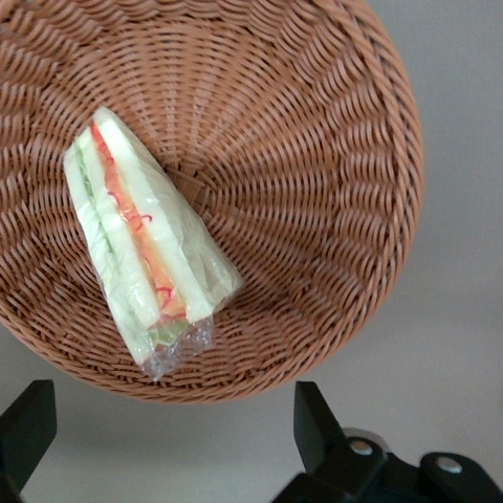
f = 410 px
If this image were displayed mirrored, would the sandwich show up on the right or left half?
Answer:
right
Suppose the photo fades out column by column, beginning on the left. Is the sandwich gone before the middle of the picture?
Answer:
yes
